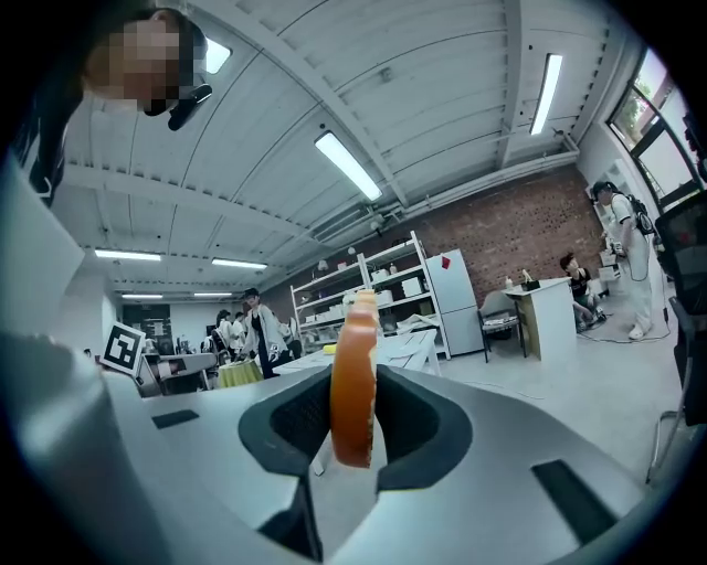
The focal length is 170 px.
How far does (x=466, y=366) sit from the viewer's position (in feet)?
5.75

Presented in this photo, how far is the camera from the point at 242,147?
129.6cm

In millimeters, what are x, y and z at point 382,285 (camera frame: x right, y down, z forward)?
(499, 27, 3112)

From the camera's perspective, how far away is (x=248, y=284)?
5.16m

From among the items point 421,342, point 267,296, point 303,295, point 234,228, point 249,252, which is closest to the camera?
point 421,342

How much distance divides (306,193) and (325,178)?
0.40m

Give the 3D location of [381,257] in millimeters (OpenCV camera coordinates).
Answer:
(448, -463, 2899)

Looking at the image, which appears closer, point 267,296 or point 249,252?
point 249,252

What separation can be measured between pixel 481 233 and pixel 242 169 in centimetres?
375.9

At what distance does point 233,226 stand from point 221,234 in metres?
0.35

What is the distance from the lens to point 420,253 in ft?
7.87

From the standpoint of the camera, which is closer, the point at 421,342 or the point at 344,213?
the point at 421,342

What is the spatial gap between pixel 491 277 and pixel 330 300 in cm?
316.1

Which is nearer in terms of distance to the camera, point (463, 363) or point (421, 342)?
point (421, 342)

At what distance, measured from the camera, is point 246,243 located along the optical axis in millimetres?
3099

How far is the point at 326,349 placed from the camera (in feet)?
3.27

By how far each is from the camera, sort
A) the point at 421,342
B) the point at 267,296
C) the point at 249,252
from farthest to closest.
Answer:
1. the point at 267,296
2. the point at 249,252
3. the point at 421,342

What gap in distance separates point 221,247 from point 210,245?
24.2 centimetres

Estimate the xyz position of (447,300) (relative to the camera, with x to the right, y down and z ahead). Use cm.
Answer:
(132.3, 24.4, 222.6)

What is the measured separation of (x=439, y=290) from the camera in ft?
7.52

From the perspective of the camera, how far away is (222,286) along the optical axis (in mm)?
4572

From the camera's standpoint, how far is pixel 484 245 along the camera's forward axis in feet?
8.10

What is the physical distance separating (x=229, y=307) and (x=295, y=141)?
6.03m
